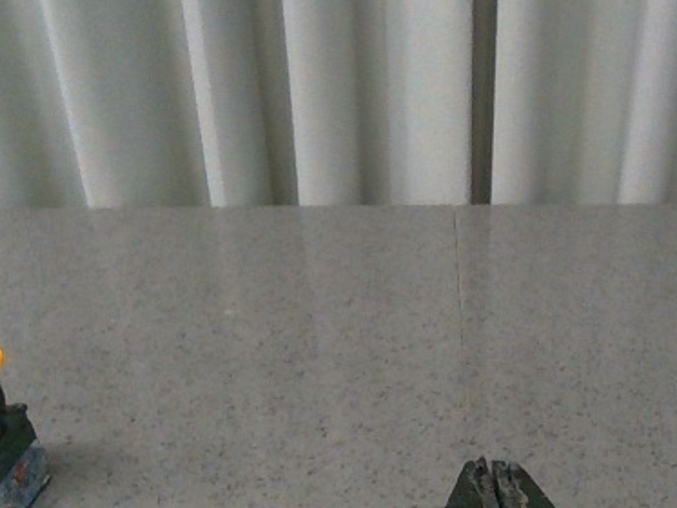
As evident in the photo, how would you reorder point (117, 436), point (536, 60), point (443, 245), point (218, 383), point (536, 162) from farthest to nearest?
point (536, 162) > point (536, 60) > point (443, 245) > point (218, 383) > point (117, 436)

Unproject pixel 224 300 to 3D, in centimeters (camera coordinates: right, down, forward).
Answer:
(-7.8, 3.3, 50.7)

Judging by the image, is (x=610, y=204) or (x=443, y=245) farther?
(x=610, y=204)

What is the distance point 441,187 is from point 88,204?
0.339m

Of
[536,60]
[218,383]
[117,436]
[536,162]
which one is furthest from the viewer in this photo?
[536,162]

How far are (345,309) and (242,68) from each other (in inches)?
11.03

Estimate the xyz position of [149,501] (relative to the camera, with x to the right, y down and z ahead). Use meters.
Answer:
(-0.085, 0.112, 0.327)

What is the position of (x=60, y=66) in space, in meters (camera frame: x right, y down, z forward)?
(-0.230, -0.155, 0.641)

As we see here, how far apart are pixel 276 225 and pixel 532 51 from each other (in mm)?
260

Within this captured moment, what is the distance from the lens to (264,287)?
1.712 ft

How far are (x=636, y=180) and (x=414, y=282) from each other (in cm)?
26.8

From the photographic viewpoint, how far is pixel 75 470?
0.351 meters

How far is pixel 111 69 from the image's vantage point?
2.164ft

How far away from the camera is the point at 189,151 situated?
2.372 feet

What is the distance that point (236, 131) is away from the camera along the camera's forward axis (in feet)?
2.216

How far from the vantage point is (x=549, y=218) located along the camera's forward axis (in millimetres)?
613

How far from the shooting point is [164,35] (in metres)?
0.673

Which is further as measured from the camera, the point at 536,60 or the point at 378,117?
the point at 378,117

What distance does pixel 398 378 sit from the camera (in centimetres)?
40.6

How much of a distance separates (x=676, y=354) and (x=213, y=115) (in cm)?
43.7

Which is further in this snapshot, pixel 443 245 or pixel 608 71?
pixel 608 71

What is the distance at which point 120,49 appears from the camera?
0.658m

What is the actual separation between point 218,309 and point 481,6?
13.16 inches
